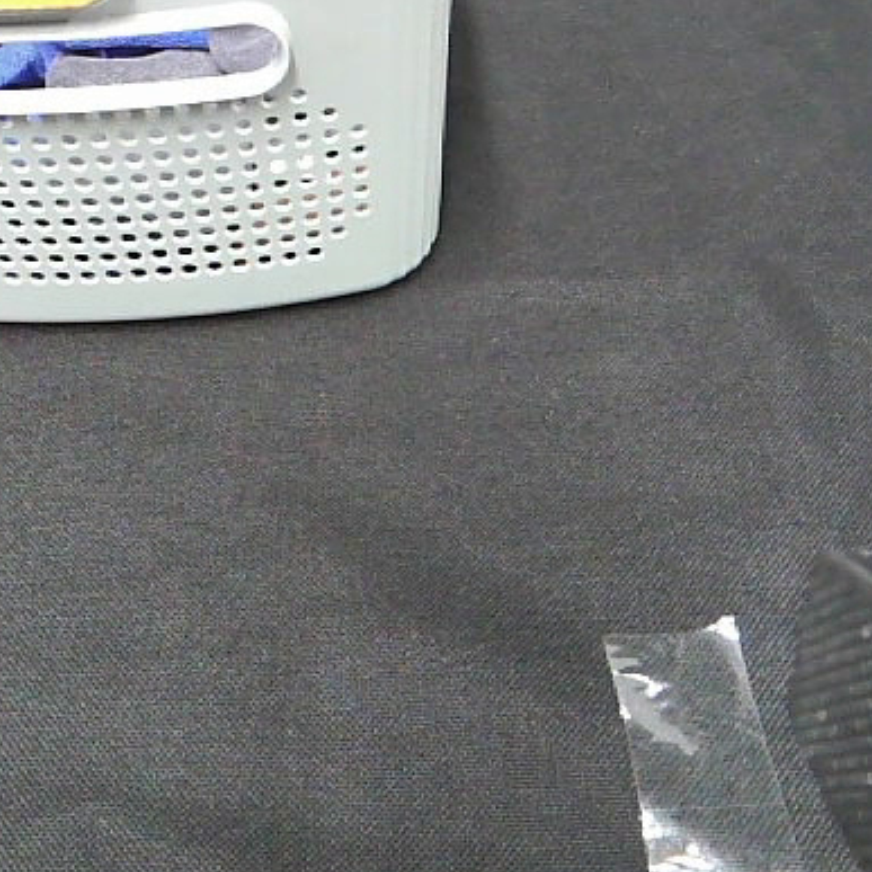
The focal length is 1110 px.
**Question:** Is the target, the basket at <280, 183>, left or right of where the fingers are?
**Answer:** Left.

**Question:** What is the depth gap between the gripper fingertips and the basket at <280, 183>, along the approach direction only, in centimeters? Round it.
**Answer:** 31 cm.

